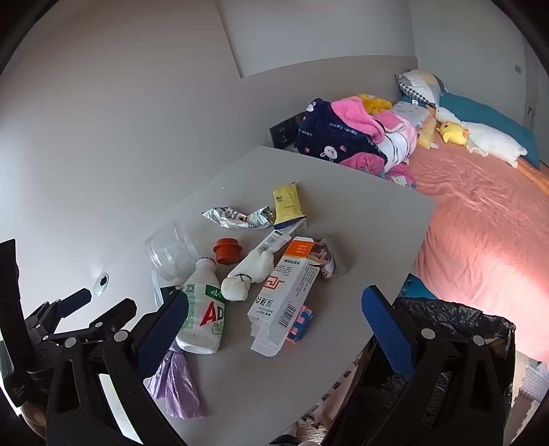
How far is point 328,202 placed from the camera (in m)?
0.369

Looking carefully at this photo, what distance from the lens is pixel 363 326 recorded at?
0.218 m

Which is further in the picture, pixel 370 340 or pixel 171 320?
pixel 370 340

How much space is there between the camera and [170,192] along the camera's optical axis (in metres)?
0.463

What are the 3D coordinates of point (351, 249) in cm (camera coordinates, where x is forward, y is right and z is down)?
(29.3, 11.1, 2.8)

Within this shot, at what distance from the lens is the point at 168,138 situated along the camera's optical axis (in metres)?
0.401

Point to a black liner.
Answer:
[446, 326]

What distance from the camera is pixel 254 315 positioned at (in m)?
0.211

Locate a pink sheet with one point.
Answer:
(480, 223)

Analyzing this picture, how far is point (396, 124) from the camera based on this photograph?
65.3 cm

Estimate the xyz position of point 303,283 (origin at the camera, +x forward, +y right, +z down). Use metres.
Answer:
(0.229, 0.032, 0.059)

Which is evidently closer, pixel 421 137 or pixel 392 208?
pixel 392 208

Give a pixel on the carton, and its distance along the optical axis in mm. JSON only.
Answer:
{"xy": [288, 295], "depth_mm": 216}

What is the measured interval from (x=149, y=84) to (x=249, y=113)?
290mm

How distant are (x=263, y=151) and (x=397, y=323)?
0.569 m

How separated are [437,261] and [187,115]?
96.9 centimetres

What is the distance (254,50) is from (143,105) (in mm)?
333

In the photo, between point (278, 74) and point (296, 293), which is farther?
point (278, 74)

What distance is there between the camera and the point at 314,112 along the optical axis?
552 millimetres

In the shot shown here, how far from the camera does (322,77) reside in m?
0.635
